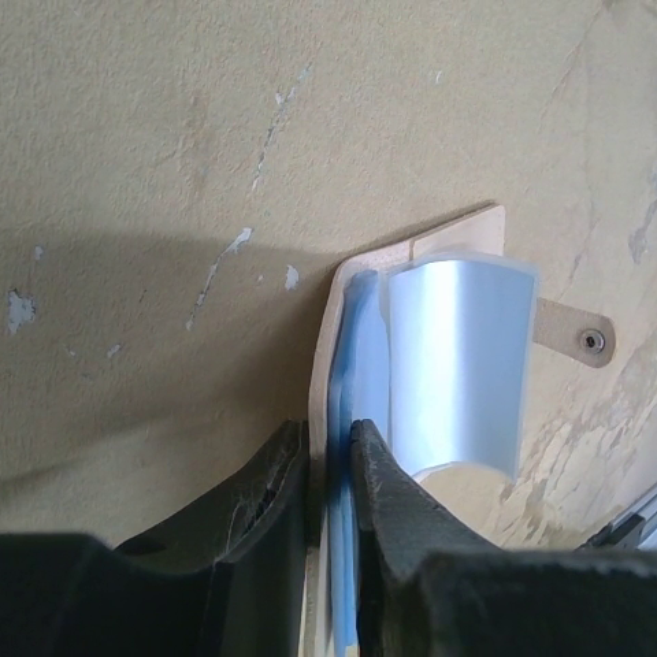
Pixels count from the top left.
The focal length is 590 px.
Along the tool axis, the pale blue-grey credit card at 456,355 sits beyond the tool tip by 5.3 centimeters.
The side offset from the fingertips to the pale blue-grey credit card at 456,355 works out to 4.1 centimeters to the right.
